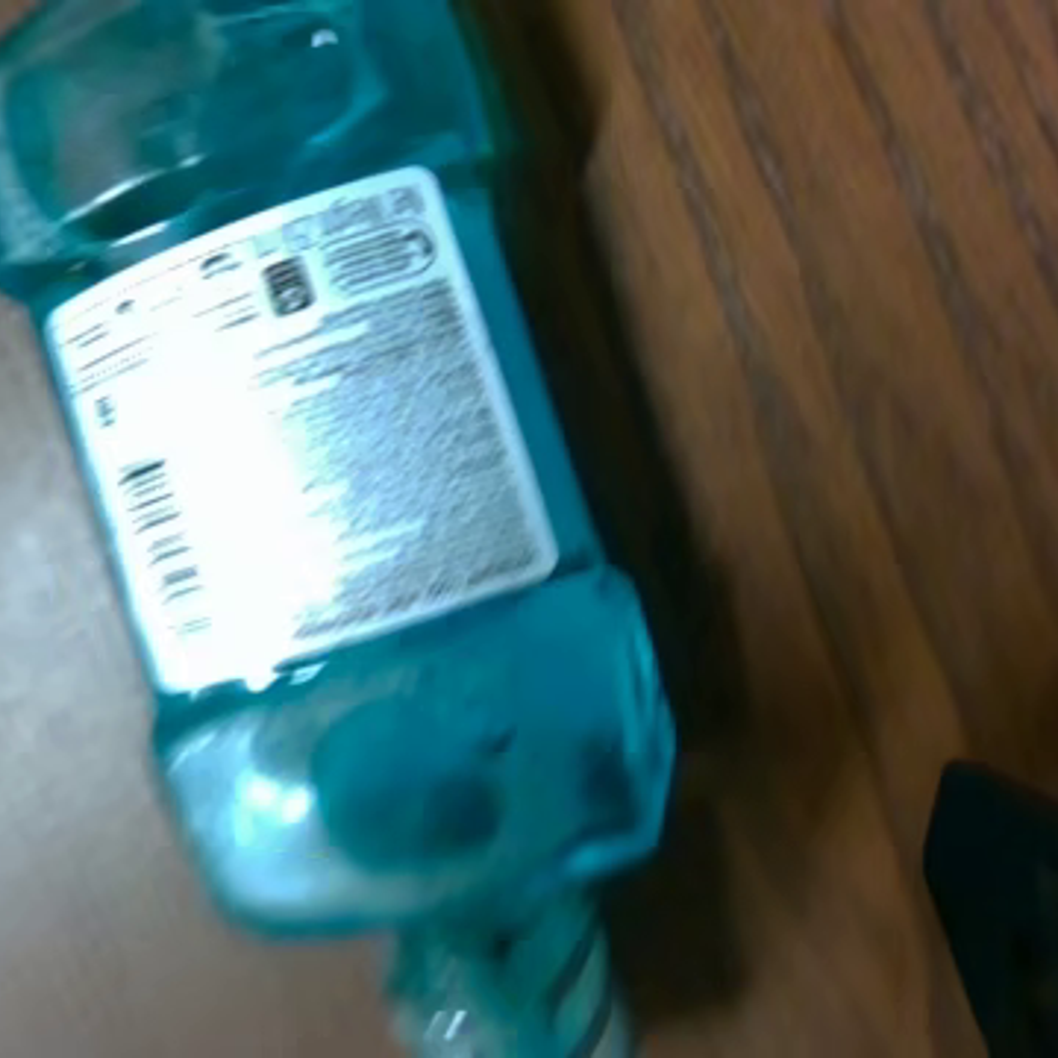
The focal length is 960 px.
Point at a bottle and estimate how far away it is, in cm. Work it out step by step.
Pixel: (224, 157)
Edge pixels: (119, 581), (566, 455)
Span in pixels = √((566 − 119)² + (581 − 455)²) = 464 px
Actual span ≈ 6.3 cm
Distance from the camera = focal length × actual span / span in pixels = 960 × 6.3 / 464 = 13.0 cm
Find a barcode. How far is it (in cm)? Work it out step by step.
Pixel: (160, 530)
Edge pixels: (137, 465), (191, 633)
Span in pixels = √((191 − 137)² + (633 − 465)²) = 176 px
Actual span ≈ 2.4 cm
Distance from the camera = focal length × actual span / span in pixels = 960 × 2.4 / 176 = 13.1 cm
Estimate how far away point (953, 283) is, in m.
0.139
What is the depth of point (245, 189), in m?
0.123
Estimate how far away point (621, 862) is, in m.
0.124
